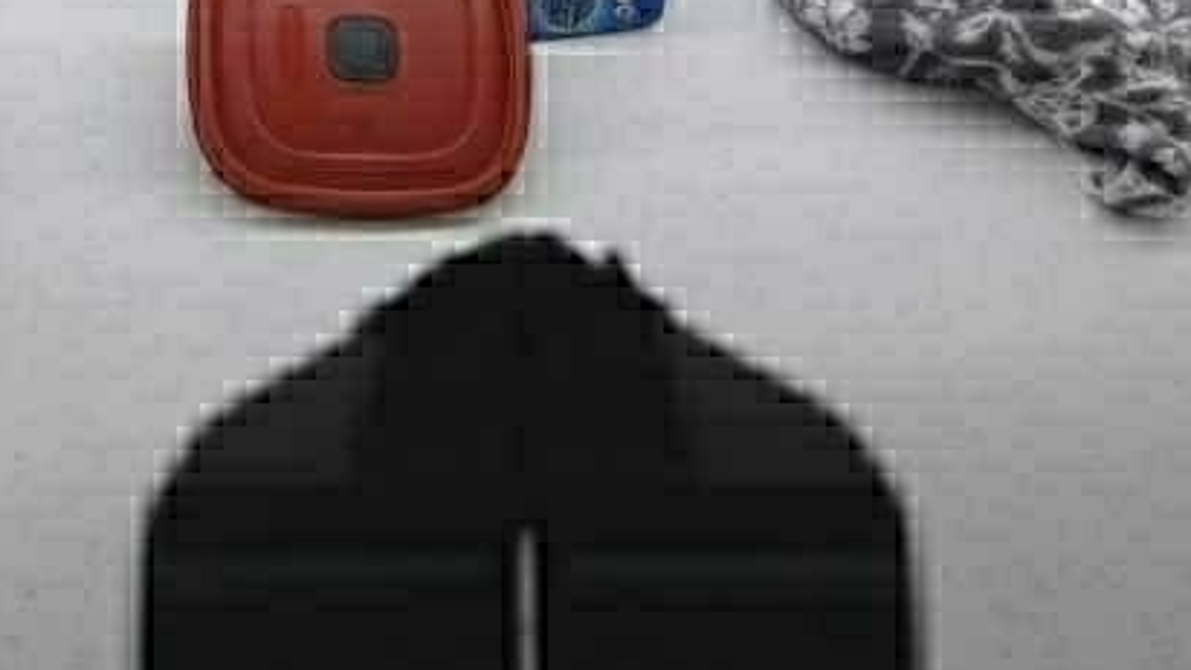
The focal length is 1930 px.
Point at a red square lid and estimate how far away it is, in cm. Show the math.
Position in the image: (357, 24)
Edge pixels: (189, 56), (525, 56)
Size in the image = 525 - 189 = 336 px
Real size: about 13.6 cm
Distance = focal length * real size / size in the image = 1930 * 13.6 / 336 = 78.1 cm
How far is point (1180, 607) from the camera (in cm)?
67.0
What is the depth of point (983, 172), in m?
0.846
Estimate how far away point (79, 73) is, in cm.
79.9
